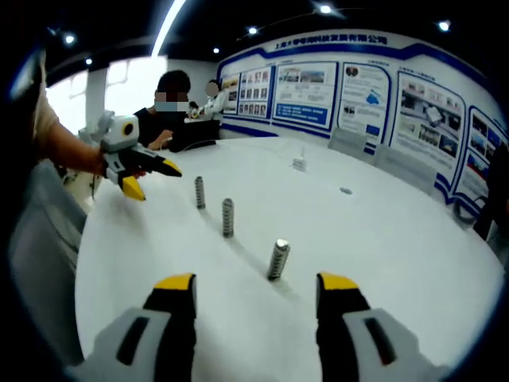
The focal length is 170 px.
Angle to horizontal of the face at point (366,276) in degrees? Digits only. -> 0
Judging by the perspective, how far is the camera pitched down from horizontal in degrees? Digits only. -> 27
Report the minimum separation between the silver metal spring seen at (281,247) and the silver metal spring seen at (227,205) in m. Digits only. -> 0.08
